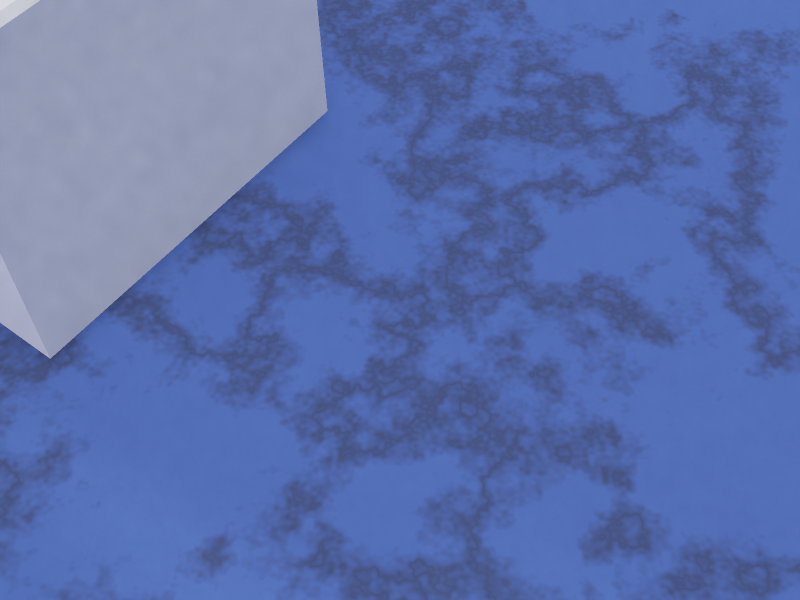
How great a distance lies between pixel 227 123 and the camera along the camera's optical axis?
1.079 ft

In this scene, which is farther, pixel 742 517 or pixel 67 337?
pixel 67 337

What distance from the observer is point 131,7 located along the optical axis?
27.3cm

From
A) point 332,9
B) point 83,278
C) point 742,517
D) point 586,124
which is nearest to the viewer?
point 742,517

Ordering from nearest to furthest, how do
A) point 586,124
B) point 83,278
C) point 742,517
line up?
point 742,517
point 83,278
point 586,124

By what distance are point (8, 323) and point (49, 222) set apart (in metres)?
0.045

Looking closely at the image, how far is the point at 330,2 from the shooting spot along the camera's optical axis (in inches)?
16.06

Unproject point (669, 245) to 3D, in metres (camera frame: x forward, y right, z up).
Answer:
(0.337, 0.080, 0.016)

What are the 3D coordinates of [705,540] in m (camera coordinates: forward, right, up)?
(0.280, 0.075, -0.059)

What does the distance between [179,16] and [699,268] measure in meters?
0.163

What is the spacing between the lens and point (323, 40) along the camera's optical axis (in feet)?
1.298

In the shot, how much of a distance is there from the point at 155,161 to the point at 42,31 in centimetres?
6.2

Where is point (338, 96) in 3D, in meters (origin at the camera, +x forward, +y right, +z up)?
(0.378, -0.021, 0.068)

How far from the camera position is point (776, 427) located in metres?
0.298

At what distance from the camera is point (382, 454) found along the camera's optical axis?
296mm

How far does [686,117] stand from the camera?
36.9 centimetres

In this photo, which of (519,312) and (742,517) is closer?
(742,517)

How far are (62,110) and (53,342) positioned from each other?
72 mm

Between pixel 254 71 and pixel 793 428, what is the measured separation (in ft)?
0.588

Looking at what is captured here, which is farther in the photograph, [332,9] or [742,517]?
[332,9]

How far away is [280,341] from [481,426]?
0.062m

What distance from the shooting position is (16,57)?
0.825 feet

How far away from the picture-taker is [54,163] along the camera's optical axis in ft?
0.911
